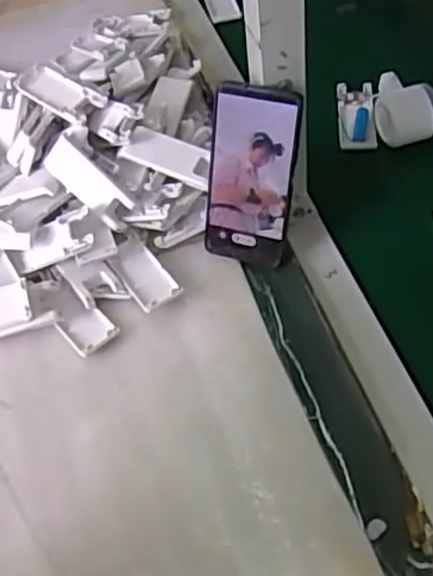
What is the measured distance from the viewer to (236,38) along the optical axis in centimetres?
90.2

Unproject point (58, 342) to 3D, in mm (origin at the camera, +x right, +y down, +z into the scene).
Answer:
(-140, 48, 621)

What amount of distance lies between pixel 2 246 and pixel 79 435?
0.621ft

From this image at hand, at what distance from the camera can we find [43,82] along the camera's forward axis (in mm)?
686

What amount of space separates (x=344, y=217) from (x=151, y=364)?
0.265 metres

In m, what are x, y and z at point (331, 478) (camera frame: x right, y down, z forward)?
(0.085, 0.140, 0.521)

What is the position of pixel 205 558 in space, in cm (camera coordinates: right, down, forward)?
(-0.8, 19.1, 50.4)

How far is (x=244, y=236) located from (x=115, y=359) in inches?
6.34

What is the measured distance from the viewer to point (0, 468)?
573 mm

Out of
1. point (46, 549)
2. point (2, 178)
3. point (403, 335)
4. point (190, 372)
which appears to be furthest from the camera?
point (403, 335)

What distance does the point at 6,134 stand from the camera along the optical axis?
73.2cm

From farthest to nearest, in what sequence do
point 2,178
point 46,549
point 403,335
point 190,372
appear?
point 403,335 > point 2,178 > point 190,372 > point 46,549

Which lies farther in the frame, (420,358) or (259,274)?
(420,358)

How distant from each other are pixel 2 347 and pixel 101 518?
0.594 feet

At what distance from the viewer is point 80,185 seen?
65.0 cm

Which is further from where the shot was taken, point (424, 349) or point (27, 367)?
point (424, 349)

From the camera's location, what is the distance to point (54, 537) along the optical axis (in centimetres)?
53.4

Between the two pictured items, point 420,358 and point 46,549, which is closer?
point 46,549

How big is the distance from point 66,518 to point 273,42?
1.334 feet

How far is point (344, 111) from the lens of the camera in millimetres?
780

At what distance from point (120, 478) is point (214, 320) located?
0.515 feet

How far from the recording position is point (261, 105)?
0.576 metres

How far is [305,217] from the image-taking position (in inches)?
26.94
